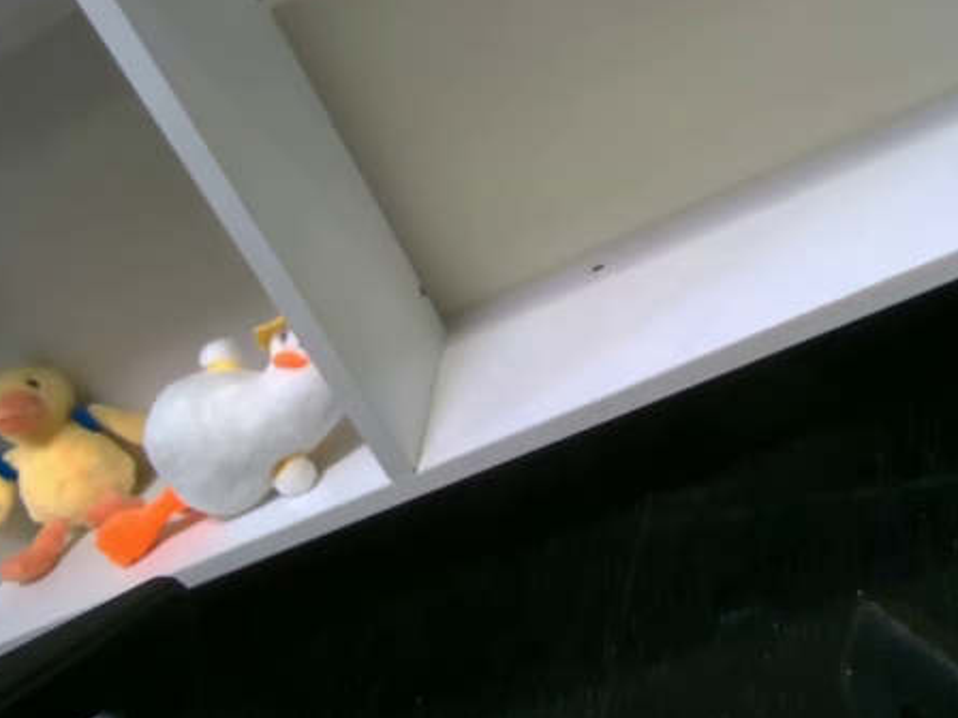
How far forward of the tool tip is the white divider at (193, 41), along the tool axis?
0.259m.

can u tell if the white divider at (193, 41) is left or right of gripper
Left.

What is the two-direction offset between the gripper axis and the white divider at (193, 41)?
Left: 0.150m, up: 0.061m.

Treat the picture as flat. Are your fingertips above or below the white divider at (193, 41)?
Below.

